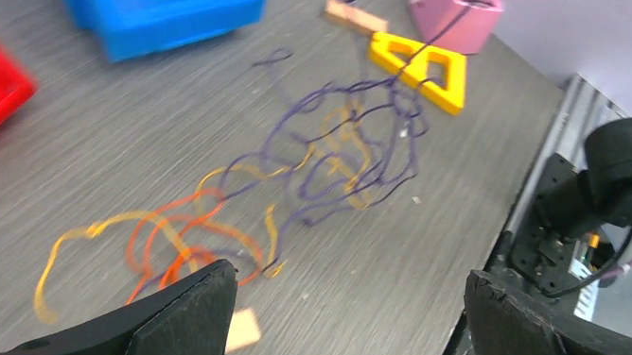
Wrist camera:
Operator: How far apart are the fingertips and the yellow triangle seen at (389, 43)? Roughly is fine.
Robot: That's about 16in.
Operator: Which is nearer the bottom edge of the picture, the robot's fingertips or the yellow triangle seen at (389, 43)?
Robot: The robot's fingertips are closer to the bottom edge than the yellow triangle seen at (389, 43).
